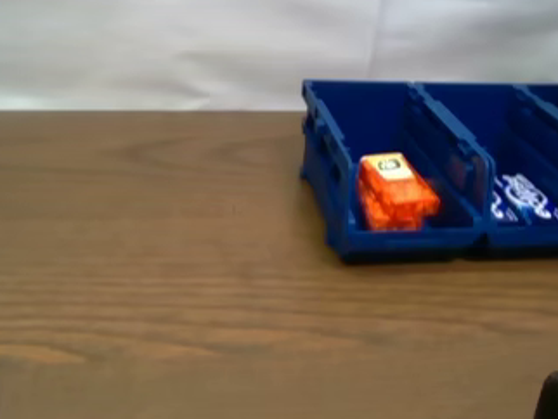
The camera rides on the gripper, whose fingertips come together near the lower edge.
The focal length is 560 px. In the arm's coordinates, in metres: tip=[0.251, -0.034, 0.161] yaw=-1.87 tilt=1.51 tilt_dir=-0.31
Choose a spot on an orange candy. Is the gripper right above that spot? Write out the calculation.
Orange candy: pixel (395, 186)
Spot straight below the gripper: below the image
Error right in the image ≈ 0.092 m
Error up in the image ≈ 0.294 m
Image right, in the arm's axes = (cos(yaw), sin(yaw)) = (cos(-1.87), sin(-1.87)) = (-0.295, -0.956)
Image up, in the arm's axes = (-sin(yaw), cos(yaw)) = (0.956, -0.295)
Move = error right · image right + error up · image up = 0.092 · (-0.295, -0.956) + 0.294 · (0.956, -0.295) = (0.254, -0.175) m
Target = tip + move = (0.251, -0.034) + (0.254, -0.175) = (0.505, -0.209) m
Length of the move = √(0.254² + (-0.175)²) = 0.308 m
Lined up (within 0.02 m)? 0.308 ≥ 0.02, so no
